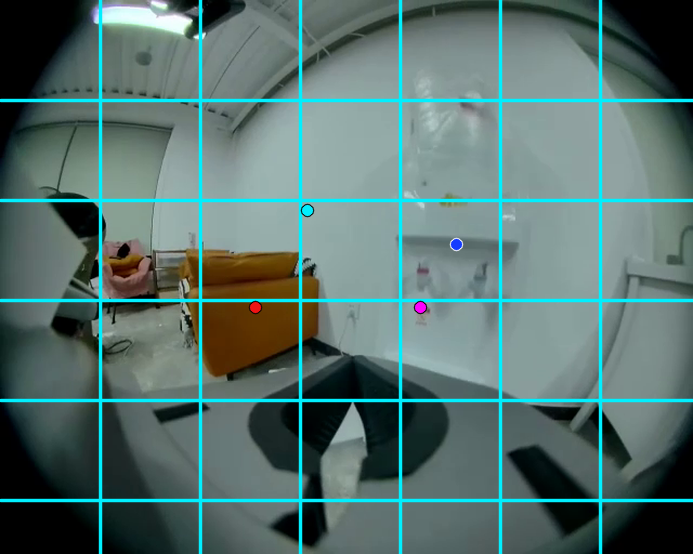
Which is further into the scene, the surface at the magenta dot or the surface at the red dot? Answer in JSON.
{"estimate": "surface at the red dot"}

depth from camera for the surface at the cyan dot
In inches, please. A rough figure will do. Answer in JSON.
{"estimate_in": 41}

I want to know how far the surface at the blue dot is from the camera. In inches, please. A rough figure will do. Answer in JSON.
{"estimate_in": 11}

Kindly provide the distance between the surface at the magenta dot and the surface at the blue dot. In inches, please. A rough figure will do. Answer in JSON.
{"estimate_in": 6}

